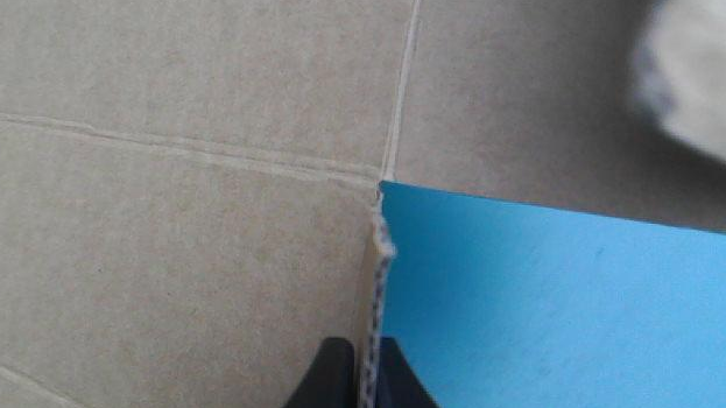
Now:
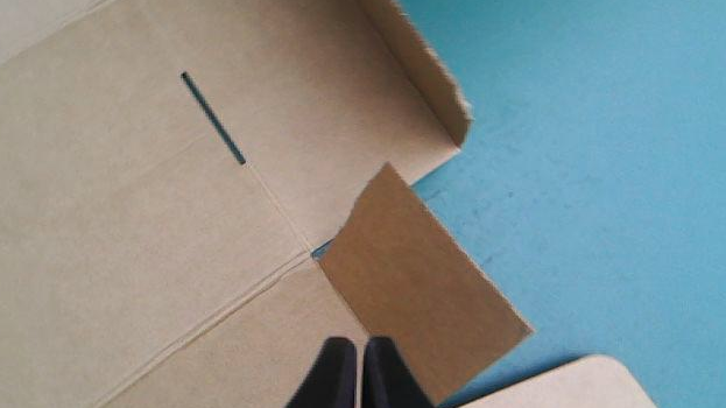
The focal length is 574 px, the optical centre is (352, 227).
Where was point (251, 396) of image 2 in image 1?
[96, 344]
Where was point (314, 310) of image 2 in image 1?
[147, 259]
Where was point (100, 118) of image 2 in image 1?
out of view
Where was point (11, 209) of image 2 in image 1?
out of view
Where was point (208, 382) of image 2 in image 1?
[56, 339]
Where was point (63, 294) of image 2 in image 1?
out of view
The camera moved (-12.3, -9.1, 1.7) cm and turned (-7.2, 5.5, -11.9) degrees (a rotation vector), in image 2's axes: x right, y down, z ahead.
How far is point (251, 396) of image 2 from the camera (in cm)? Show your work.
In image 1: (96, 344)
Lens distortion: small
With the camera's turn undone = (96, 344) rotated by (7.2, -5.5, 11.9) degrees = (18, 212)
Parallax in x = 18 - 251 = -233 px
Pixels from centre = 18 - 352 = -334 px
Depth = (focal length * move right - pixels from centre * move ahead) / parallax = (574 * (-12.3) - (-334) * 1.7) / (-233) = (-7060.2 - (-567.8)) / (-233) = -6492.4 / (-233) = 27.9 cm
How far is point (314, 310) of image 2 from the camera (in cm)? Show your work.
In image 1: (147, 259)
Lens distortion: small
With the camera's turn undone = (147, 259) rotated by (7.2, -5.5, 11.9) degrees = (87, 136)
Parallax in x = 87 - 314 = -227 px
Pixels from centre = 87 - 352 = -265 px
Depth = (focal length * move right - pixels from centre * move ahead) / parallax = (574 * (-12.3) - (-265) * 1.7) / (-227) = (-7060.2 - (-450.5)) / (-227) = -6609.7 / (-227) = 29.1 cm
